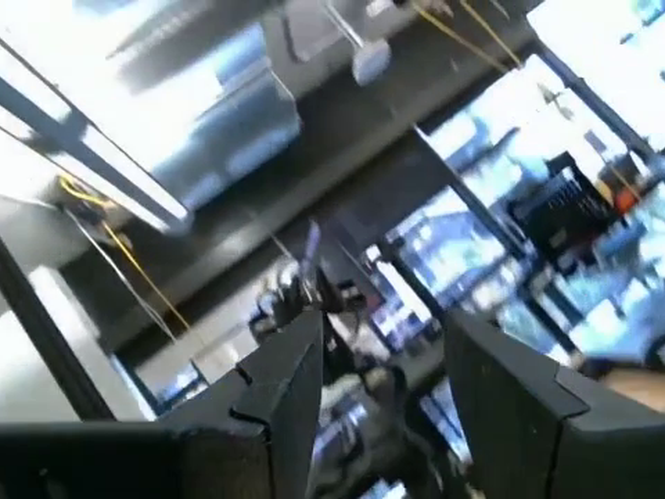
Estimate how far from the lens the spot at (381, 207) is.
I'd say 369 cm.
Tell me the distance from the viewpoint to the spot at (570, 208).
237 cm from the camera.
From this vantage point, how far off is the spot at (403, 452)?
That's 72 cm.
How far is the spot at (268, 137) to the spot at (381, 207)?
About 107 cm.
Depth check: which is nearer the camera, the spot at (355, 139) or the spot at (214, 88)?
the spot at (214, 88)
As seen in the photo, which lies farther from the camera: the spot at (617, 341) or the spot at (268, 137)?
The spot at (268, 137) lies farther out.
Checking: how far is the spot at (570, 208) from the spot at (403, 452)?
That's roughly 209 cm.
